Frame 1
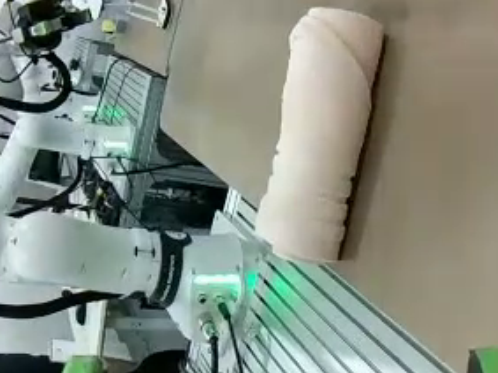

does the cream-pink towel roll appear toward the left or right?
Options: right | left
right
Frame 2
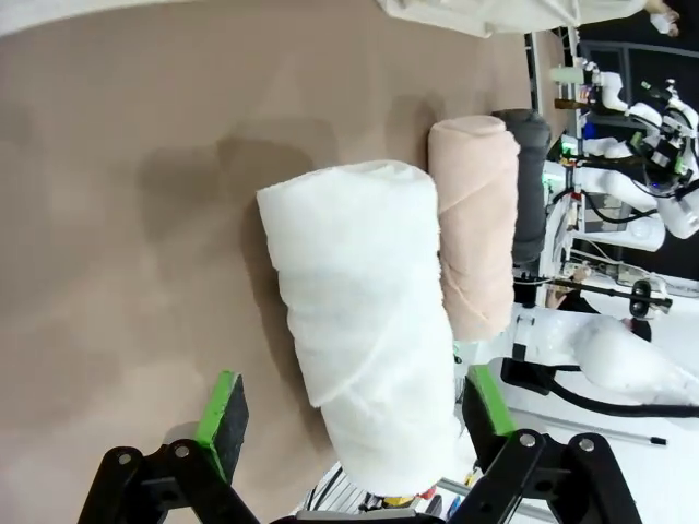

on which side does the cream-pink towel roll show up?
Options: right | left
right
